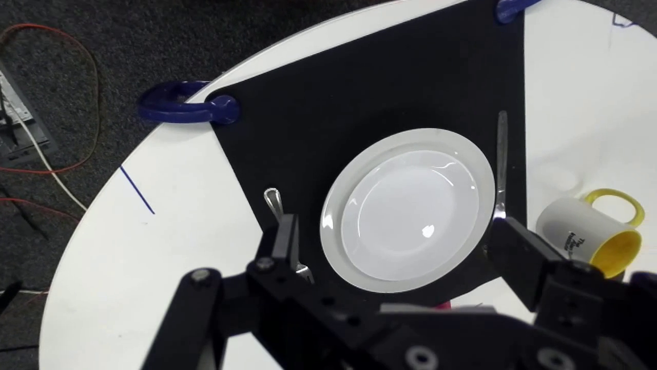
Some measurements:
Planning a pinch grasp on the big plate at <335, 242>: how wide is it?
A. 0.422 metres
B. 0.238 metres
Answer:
B. 0.238 metres
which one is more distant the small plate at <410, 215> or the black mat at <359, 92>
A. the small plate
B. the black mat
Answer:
A. the small plate
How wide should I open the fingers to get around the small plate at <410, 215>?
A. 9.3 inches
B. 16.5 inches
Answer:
A. 9.3 inches
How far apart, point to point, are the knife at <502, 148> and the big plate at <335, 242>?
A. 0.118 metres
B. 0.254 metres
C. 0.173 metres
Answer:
B. 0.254 metres
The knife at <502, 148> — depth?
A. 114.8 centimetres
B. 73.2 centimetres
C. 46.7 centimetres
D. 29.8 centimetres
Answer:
C. 46.7 centimetres
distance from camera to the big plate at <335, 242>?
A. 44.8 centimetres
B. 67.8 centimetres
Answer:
A. 44.8 centimetres
